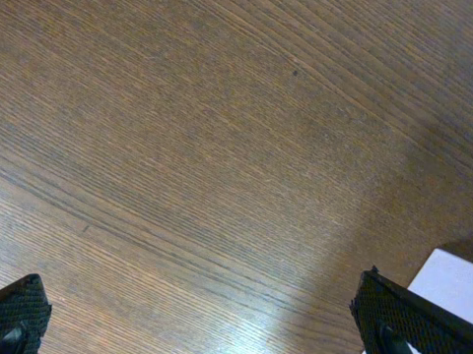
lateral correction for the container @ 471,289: right
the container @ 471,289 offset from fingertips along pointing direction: 0.08 m
